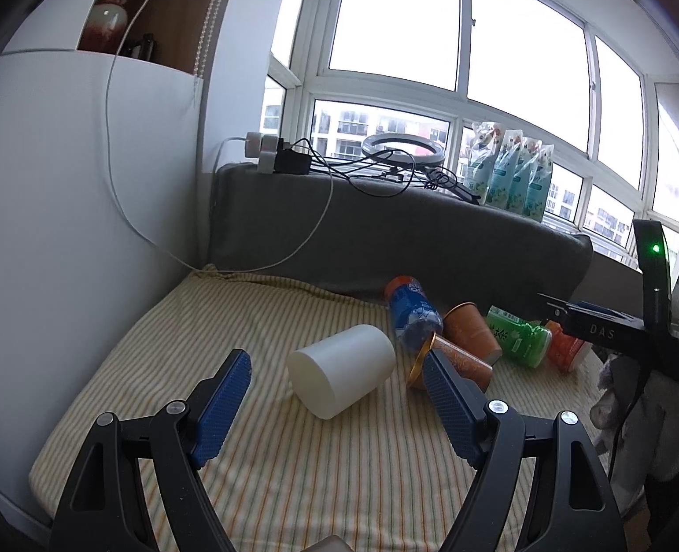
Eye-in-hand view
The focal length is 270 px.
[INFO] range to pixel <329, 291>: 50 cm
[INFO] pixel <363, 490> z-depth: 17 cm
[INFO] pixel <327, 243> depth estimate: 48 cm
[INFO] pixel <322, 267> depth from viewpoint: 50 cm
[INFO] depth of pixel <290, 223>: 48 cm
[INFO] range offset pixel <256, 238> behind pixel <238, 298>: 7 cm
